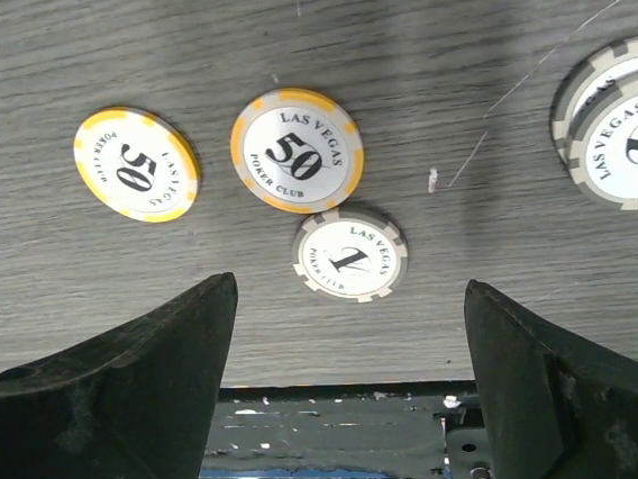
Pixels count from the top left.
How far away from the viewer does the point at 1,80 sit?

The depth is 5.9 in.

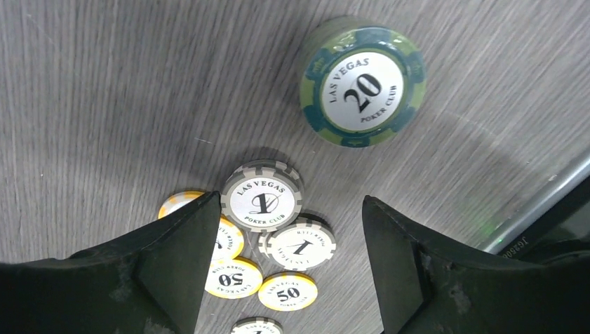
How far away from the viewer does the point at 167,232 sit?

The depth is 3.7 in.

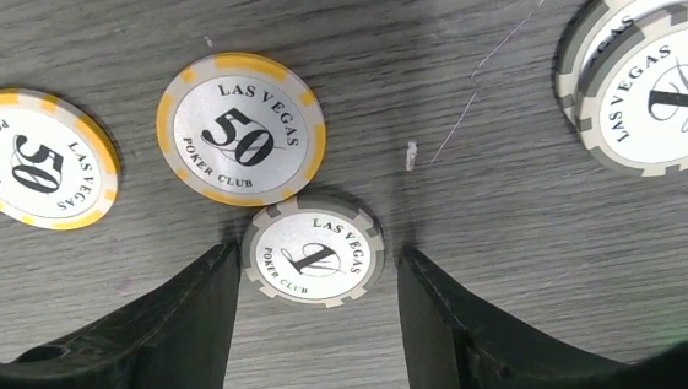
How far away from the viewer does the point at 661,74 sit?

The depth is 4.5 in.

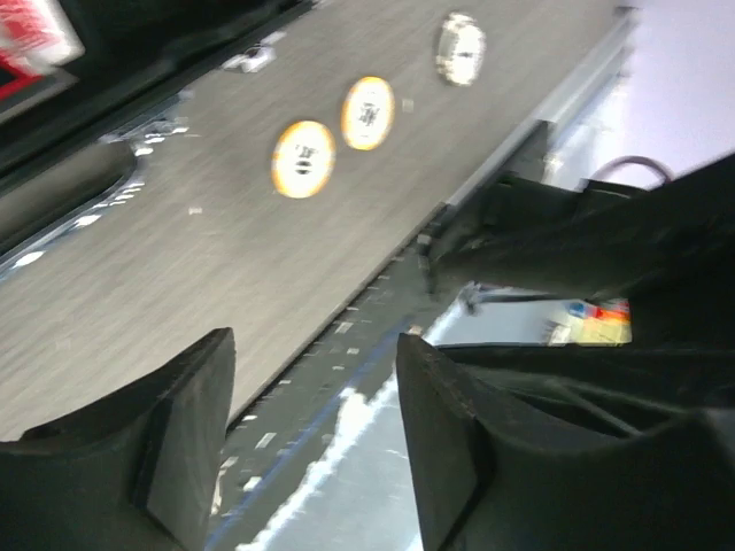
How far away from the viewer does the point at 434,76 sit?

The depth is 12.7 in.

